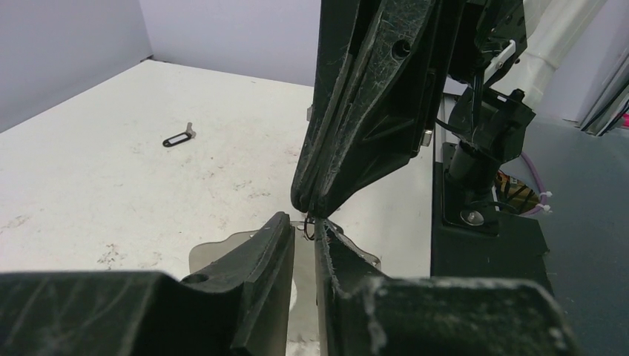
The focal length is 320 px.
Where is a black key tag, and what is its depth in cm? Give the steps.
Pixel: (188, 133)
Opposite edges: (167, 147), (192, 129)
Span in pixels = √((192 − 167)² + (147 − 129)²) = 31 px
Actual span ≈ 5.3 cm
Depth = focal length × actual span / span in pixels = 320 × 5.3 / 31 = 54.7 cm
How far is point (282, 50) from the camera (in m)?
0.738
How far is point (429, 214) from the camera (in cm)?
43.3
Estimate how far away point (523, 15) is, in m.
0.264
